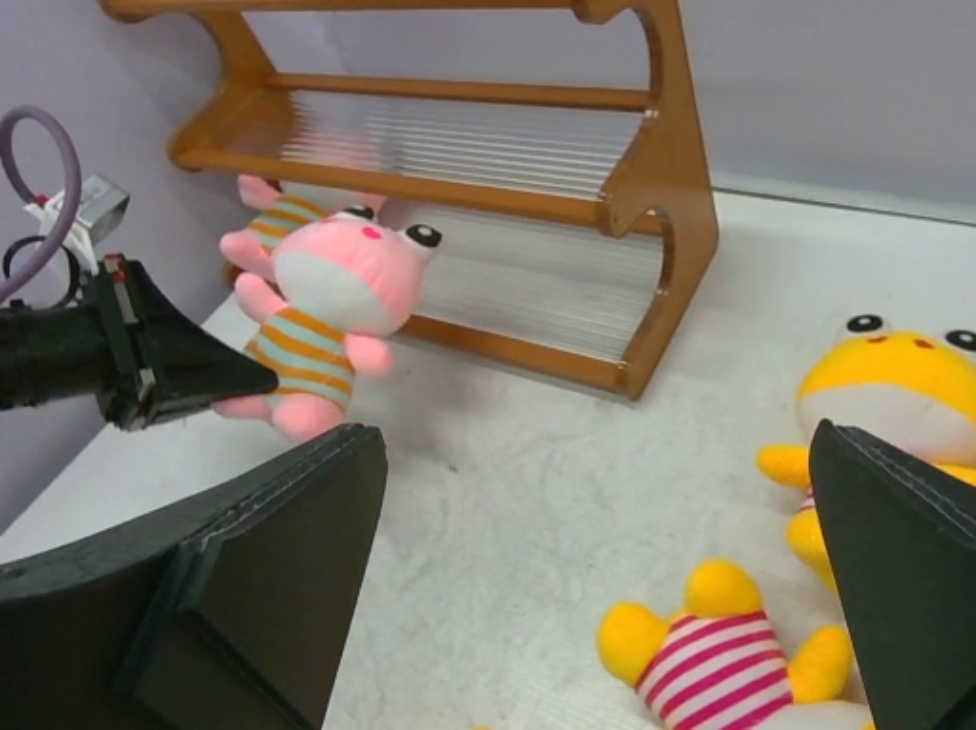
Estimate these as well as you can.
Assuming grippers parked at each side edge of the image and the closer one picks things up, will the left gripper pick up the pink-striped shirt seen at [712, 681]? no
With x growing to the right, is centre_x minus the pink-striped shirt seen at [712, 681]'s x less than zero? yes
